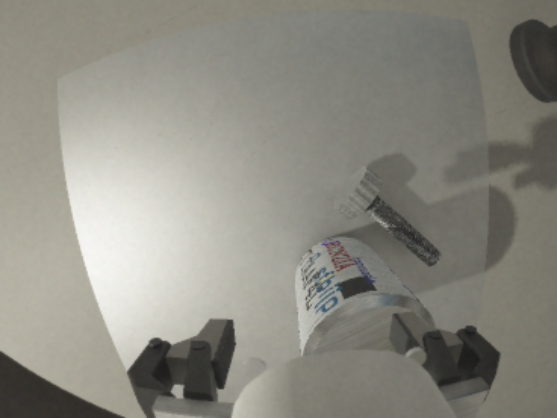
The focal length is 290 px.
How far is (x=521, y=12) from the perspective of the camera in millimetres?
184

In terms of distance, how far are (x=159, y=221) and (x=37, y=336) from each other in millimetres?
264

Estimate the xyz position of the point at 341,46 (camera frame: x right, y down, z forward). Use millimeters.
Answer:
(49, -130, 203)

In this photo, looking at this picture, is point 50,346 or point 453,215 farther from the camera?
point 50,346

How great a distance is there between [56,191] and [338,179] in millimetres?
262

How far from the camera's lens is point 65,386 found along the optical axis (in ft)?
0.891

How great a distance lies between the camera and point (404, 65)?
20.4cm

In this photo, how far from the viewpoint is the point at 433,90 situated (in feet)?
0.676

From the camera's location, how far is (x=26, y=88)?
0.208 meters

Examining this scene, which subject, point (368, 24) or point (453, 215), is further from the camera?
point (453, 215)

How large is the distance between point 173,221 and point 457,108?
0.261 m

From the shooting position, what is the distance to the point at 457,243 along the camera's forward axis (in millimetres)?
228

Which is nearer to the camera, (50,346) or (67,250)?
(67,250)

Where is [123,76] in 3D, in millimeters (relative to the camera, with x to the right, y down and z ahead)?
(-132, -116, 208)

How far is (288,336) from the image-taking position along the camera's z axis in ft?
0.804

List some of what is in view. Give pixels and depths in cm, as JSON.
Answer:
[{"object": "can", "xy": [348, 299], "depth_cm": 12.8}, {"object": "bolt", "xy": [382, 212], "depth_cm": 19.8}]

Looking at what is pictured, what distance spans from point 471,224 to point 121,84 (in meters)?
0.332

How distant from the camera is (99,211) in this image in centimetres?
22.8
